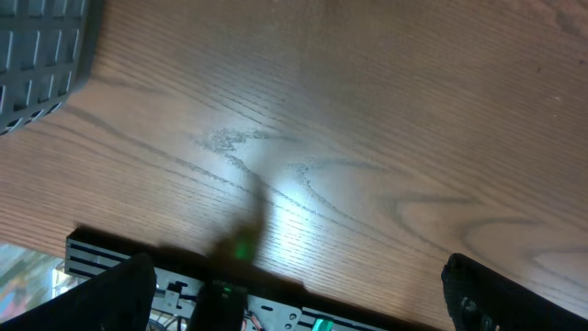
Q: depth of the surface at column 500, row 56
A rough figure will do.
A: 29 centimetres.
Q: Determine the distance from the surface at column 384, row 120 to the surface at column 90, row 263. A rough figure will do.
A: 40 centimetres.
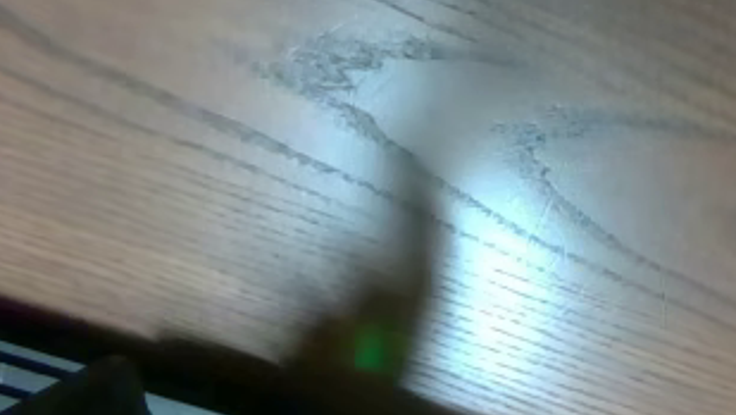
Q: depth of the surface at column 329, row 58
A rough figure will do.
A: 33 centimetres.
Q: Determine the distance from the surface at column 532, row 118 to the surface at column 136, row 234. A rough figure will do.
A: 19 centimetres.
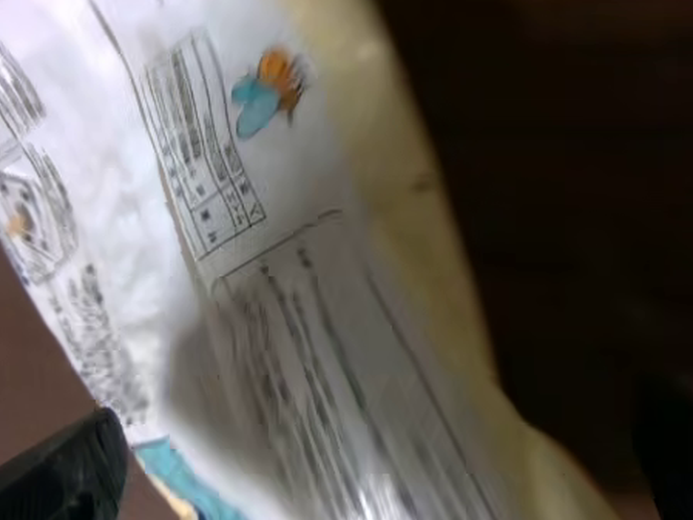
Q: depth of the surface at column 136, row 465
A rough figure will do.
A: 18 centimetres.
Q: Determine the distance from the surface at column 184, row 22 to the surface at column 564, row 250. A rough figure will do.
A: 11 centimetres.
